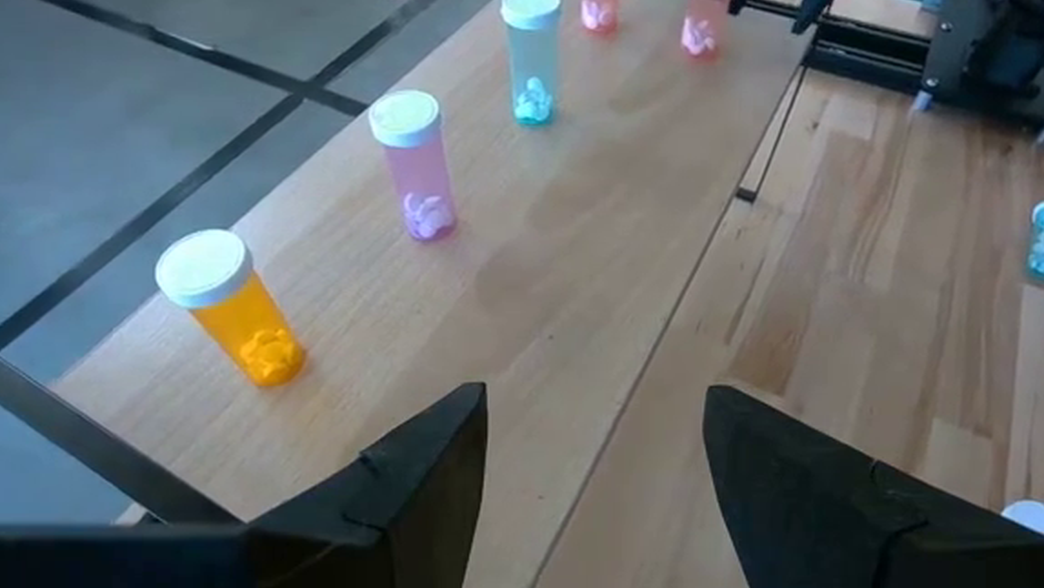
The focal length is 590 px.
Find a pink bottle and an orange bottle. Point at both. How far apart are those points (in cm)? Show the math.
Pink bottle: pixel (406, 111), depth ≈ 22.1 cm
Orange bottle: pixel (208, 279), depth ≈ 17.5 cm
Difference in the image plane ≈ 8.1 cm
Depth difference = 22.1 - 17.5 = 4.6 cm
Straight-line distance = √(difference in the image plane² + depth difference²) = √(8.1² + 4.6²) = 9.3 cm
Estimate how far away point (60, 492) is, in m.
1.181
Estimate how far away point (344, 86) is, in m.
1.993
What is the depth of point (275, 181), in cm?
171.9
